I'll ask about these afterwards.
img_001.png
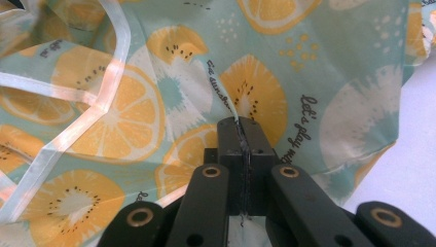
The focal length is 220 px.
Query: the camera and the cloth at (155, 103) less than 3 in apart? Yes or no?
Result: No.
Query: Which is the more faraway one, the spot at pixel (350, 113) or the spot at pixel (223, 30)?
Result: The spot at pixel (223, 30).
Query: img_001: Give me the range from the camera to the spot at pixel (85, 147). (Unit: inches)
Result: 4.7 in.
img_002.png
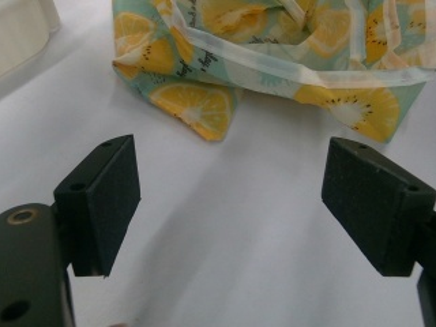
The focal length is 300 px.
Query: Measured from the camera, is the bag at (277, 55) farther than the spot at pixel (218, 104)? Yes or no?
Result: No.
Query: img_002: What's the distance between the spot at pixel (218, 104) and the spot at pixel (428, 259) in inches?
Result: 5.0 in.
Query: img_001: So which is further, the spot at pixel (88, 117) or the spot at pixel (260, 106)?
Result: The spot at pixel (88, 117).
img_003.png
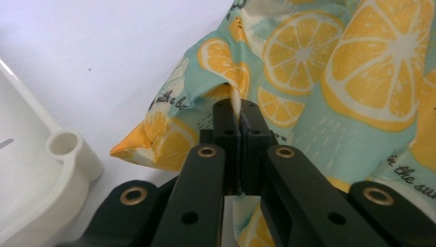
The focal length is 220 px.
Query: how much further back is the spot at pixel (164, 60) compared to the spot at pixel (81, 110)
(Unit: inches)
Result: 1.4 in.
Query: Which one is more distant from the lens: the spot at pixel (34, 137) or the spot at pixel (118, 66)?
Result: The spot at pixel (118, 66).
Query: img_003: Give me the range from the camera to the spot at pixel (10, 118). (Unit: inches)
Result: 5.9 in.
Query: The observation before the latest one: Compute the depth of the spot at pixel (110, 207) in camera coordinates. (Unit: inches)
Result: 3.3 in.
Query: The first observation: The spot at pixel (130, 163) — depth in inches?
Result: 4.8 in.
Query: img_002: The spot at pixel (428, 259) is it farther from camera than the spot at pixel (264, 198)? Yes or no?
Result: No.
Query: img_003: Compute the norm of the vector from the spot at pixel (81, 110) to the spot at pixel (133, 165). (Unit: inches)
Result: 2.3 in.
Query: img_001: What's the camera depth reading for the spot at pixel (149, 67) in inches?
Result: 5.5 in.
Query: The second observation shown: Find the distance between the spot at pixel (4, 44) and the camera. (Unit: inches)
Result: 6.3 in.
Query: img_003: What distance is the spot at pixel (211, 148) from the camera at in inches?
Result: 3.1 in.
